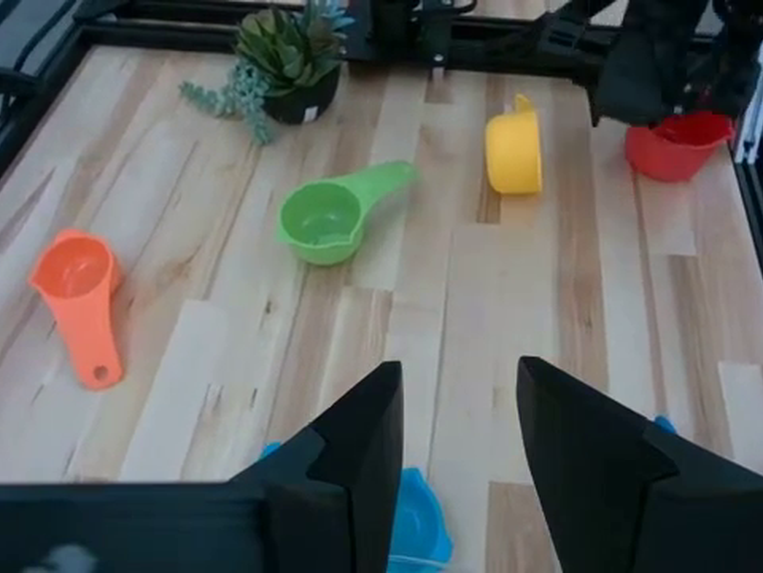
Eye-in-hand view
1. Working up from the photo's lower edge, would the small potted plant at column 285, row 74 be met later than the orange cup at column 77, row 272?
yes
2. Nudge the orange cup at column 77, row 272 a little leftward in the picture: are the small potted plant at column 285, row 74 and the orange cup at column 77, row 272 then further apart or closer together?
further apart
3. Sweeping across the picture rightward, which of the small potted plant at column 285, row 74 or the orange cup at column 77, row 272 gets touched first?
the orange cup
